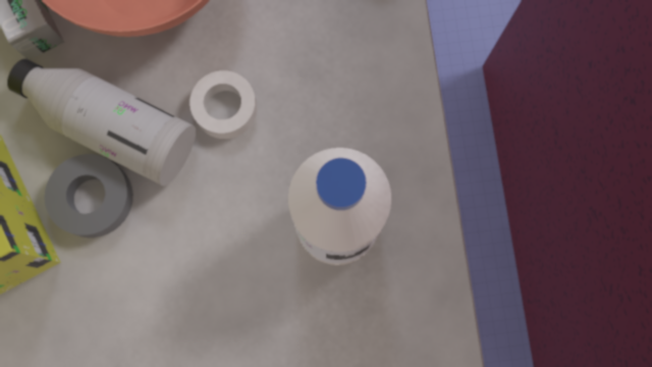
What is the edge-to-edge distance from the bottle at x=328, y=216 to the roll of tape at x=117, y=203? roughly 13.8 centimeters
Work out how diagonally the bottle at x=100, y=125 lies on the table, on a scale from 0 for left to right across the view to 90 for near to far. roughly 27 deg
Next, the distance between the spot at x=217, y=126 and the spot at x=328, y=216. roughly 18.4 centimeters
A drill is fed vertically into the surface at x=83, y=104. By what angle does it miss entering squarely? roughly 2 deg
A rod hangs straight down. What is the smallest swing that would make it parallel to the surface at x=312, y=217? roughly 32 deg
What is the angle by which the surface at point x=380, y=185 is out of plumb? roughly 32 deg
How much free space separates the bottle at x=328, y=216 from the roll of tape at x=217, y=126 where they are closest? roughly 7.7 centimeters
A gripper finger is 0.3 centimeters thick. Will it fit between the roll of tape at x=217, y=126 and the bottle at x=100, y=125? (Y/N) Y
